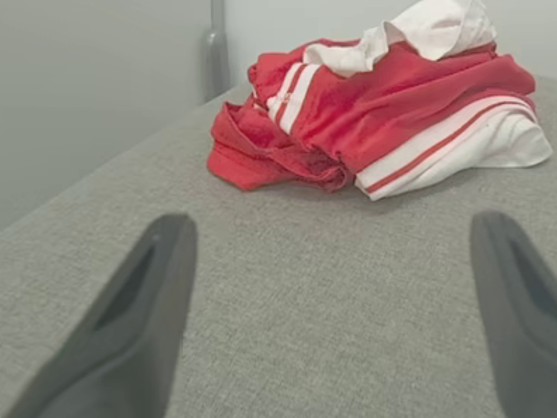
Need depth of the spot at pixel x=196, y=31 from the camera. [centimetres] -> Roughly 90 cm
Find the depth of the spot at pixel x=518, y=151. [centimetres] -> Roughly 38 cm
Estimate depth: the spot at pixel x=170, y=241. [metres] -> Roughly 0.10 m
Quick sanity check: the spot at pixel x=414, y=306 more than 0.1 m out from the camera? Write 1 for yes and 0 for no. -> 1
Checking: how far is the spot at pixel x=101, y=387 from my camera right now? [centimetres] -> Roughly 8 cm
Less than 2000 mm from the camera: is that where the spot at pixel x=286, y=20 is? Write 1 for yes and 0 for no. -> 1
